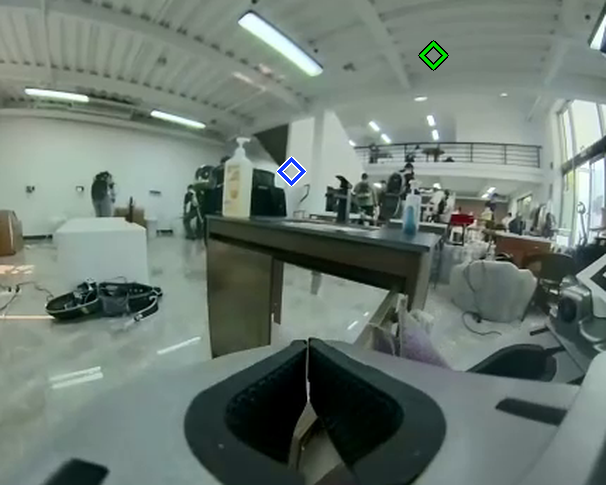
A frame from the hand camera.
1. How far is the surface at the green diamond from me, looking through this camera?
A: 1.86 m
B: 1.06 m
A
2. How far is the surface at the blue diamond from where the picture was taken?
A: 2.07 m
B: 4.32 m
B
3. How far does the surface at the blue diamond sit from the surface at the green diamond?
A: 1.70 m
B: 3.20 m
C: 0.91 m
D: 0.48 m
B
